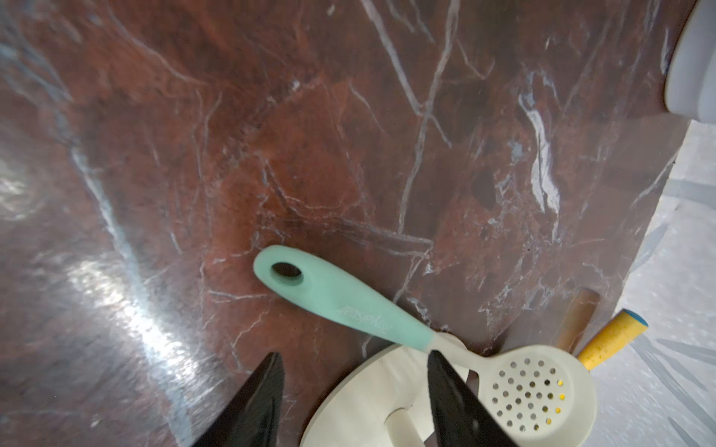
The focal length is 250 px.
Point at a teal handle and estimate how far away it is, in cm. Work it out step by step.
Position in the image: (329, 292)
Edge pixels: (332, 320), (355, 277)
Size in the image = sqrt((355 - 332)**2 + (320 - 277)**2) = 49 px
True size ~ 2.2 cm
Distance from the camera = focal length * true size / size in the image = 250 * 2.2 / 49 = 11.2 cm
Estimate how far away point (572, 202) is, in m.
0.182
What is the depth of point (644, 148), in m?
0.197
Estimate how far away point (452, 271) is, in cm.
15.3
